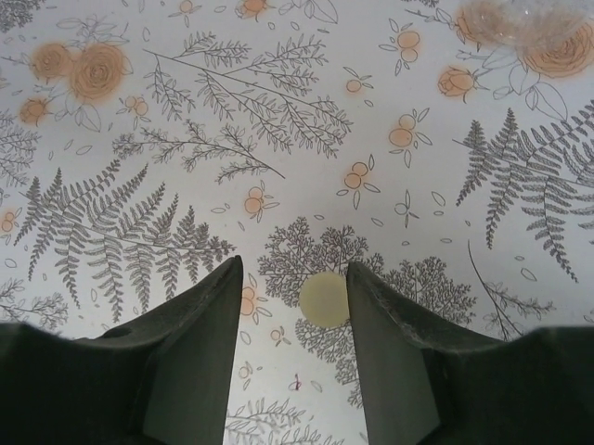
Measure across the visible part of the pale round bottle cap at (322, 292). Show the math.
True size ≈ 3.0 cm
Edge pixels: (320, 273), (326, 326)
Apparent size = √((326 - 320)² + (326 - 273)²) = 53 px
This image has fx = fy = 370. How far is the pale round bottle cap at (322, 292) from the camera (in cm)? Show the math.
Depth = focal length × true size / apparent size = 370 × 3.0 / 53 = 20.9 cm
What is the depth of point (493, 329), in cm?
18.8
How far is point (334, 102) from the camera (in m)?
0.221
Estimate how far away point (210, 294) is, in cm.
10.2
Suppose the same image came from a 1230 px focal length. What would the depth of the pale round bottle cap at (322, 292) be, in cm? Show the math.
Depth = focal length × true size / apparent size = 1230 × 3.0 / 53 = 69.6 cm
